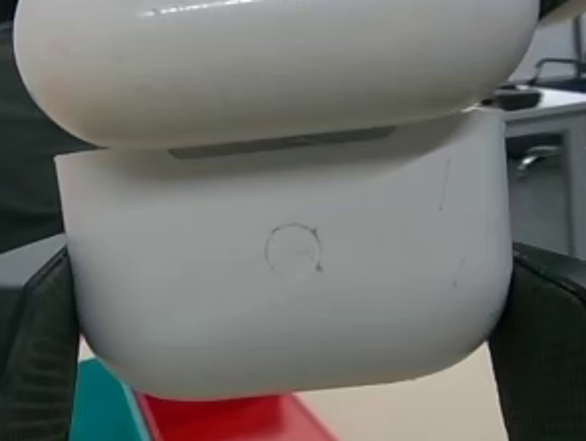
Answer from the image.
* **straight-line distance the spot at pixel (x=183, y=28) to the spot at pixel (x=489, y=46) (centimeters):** 3.1
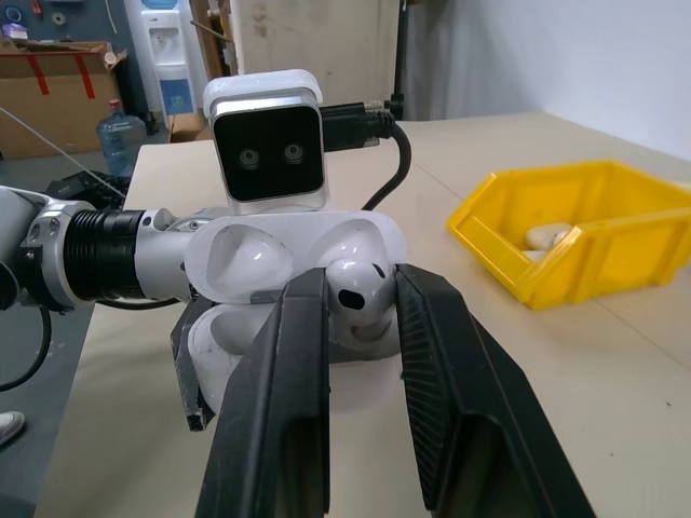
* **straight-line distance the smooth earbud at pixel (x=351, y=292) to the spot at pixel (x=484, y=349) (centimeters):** 3.4
